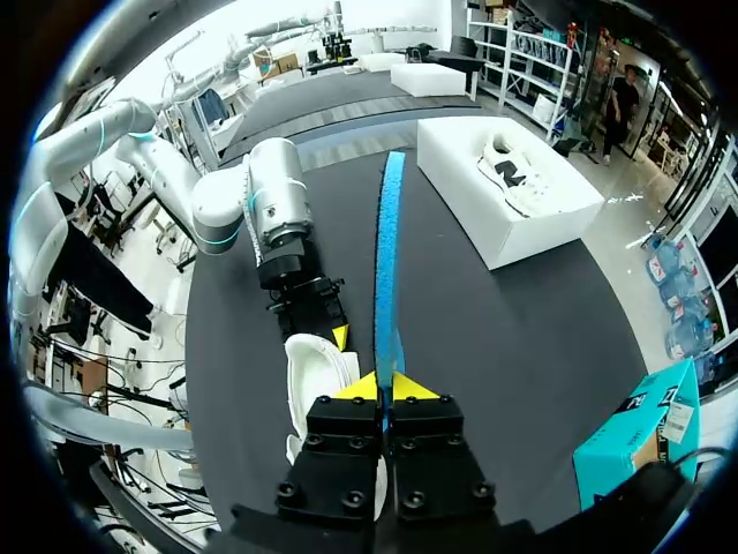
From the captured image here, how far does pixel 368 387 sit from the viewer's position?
9.9cm

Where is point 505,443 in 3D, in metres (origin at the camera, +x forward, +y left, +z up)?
(0.284, -0.187, -0.249)

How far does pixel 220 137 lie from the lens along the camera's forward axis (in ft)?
5.05

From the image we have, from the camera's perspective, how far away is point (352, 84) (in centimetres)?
117.8

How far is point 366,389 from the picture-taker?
97 mm

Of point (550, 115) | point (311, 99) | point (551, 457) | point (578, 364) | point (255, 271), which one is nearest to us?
point (551, 457)

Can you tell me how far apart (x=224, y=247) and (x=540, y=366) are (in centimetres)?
60.7

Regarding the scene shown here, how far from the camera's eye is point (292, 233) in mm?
340

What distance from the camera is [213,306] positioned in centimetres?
44.2

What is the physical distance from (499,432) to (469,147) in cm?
68.3

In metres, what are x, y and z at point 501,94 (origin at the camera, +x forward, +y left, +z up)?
(2.650, -1.835, 3.036)

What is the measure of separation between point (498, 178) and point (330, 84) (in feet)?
4.93

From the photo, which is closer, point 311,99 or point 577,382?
point 577,382

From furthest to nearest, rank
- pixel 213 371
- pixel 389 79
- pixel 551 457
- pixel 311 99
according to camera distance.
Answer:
pixel 389 79 → pixel 311 99 → pixel 213 371 → pixel 551 457

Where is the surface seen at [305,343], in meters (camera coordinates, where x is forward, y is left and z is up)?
(0.284, 0.101, -0.074)

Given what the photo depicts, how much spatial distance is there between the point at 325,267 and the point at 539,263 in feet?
1.45

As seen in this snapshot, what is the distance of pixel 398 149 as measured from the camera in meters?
0.66

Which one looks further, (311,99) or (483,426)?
(311,99)

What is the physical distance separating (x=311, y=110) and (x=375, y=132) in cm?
53.4

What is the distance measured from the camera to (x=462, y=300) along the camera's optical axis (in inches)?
16.17

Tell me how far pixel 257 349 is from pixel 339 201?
0.38 meters

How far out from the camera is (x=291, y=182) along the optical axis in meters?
0.34

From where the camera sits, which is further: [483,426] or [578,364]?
[578,364]
